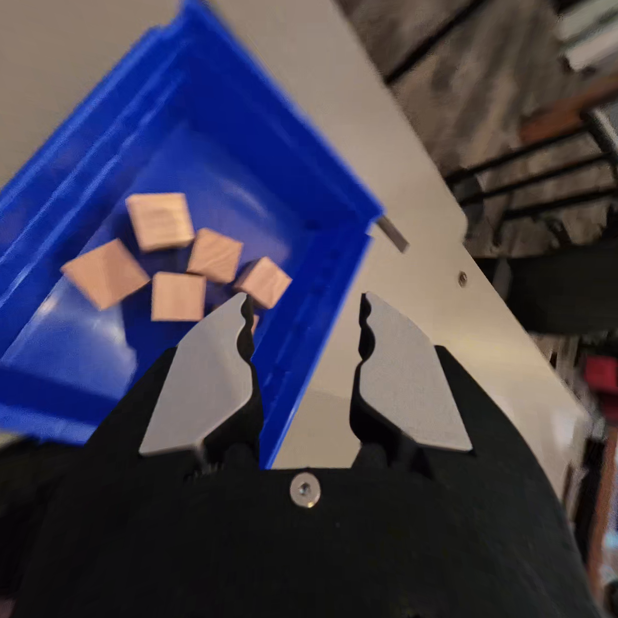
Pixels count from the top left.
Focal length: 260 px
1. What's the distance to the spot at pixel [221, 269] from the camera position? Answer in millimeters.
238 mm.
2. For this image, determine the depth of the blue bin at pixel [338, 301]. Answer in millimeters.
241 mm.
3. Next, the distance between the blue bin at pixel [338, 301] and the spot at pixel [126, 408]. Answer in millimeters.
190 mm.
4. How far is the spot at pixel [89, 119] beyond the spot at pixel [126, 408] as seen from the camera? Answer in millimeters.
75 mm.
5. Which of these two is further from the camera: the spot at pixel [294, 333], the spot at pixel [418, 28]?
The spot at pixel [418, 28].
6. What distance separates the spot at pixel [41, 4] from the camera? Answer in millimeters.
201 mm.
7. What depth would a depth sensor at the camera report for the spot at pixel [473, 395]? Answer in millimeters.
74 mm.
